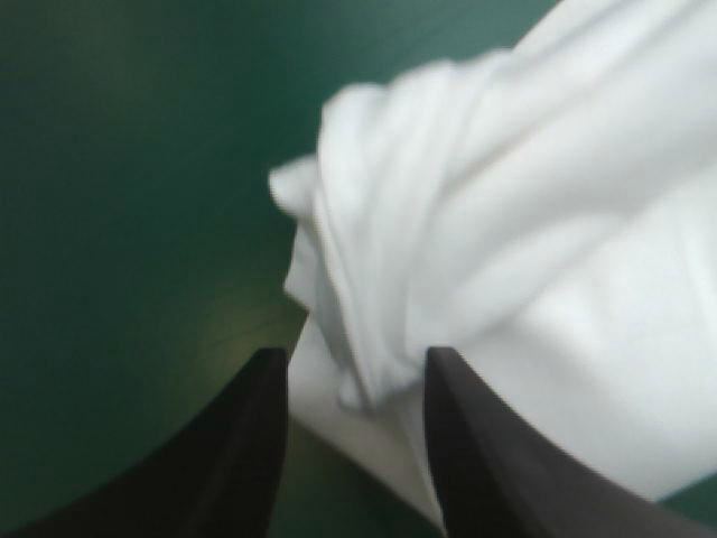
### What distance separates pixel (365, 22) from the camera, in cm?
About 15.3 centimeters.

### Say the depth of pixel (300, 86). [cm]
15.8 centimeters or so.

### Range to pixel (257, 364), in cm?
Roughly 10.5 centimeters from the viewpoint.

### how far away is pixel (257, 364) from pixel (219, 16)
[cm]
It comes to 10.4 centimeters.

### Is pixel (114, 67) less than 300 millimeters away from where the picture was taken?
Yes

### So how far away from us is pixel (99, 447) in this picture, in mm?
Approximately 181 millimeters.

